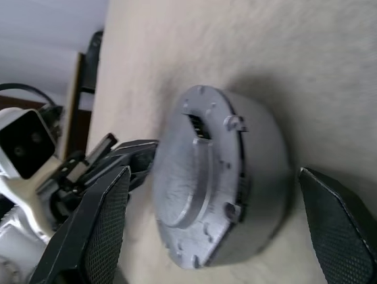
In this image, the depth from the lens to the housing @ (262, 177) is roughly 0.094 meters.
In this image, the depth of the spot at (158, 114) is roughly 0.255 meters.
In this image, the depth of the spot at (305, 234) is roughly 0.100 meters.
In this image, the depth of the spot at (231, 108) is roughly 0.102 meters.
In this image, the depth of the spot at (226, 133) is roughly 0.100 meters.
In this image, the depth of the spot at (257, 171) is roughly 0.094 meters.
